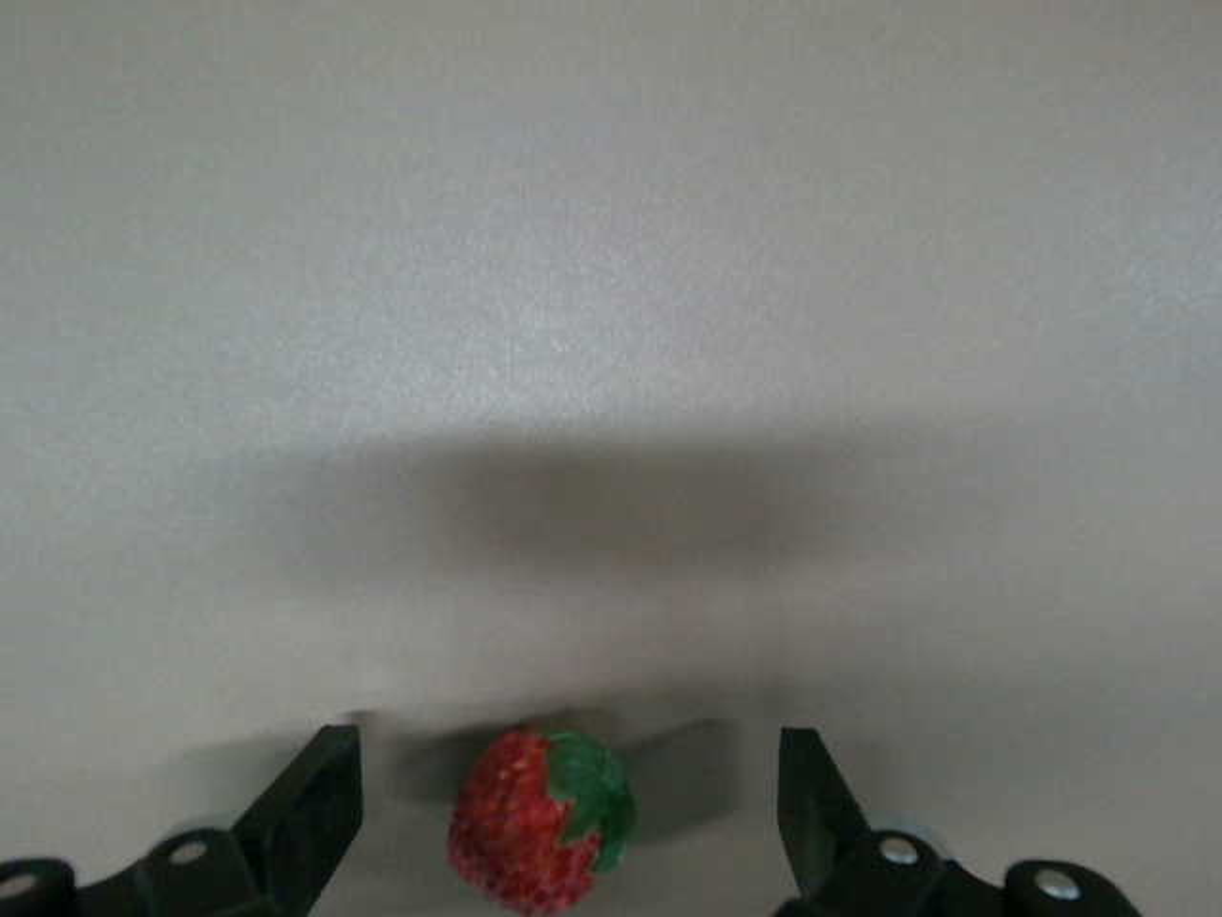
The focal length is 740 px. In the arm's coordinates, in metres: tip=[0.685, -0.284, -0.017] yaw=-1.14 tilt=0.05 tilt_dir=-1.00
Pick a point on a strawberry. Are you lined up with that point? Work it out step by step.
Strawberry: pixel (539, 843)
Spot straight below the gripper: (570, 746)
Offset right in the picture ~ -0.005 m
Offset up in the picture ~ -0.002 m
Picture right, in the arm's axes = (cos(yaw), sin(yaw)) = (cos(-1.14), sin(-1.14)) = (0.418, -0.909)
Picture up, in the arm's axes = (-sin(yaw), cos(yaw)) = (0.909, 0.418)
Move = offset right * picture right + offset up * picture up = -0.005 * (0.418, -0.909) + (-0.002) * (0.909, 0.418) = (-0.004, 0.004) m
New position = tip + move = (0.685, -0.284) + (-0.004, 0.004) = (0.681, -0.280) m
Distance to move = sqrt((-0.004)**2 + 0.004**2) = 0.006 m
Lined up (within 0.02 m)? 0.006 < 0.02, so yes
